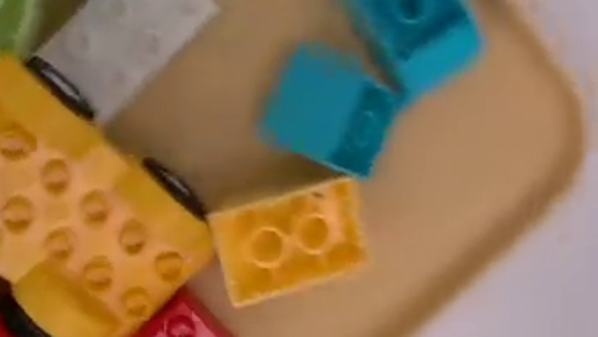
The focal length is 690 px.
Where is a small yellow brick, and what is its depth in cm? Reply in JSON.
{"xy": [290, 242], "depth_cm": 23.0}
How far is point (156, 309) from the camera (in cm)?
23.0
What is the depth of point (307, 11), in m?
0.248
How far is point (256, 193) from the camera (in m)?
0.248
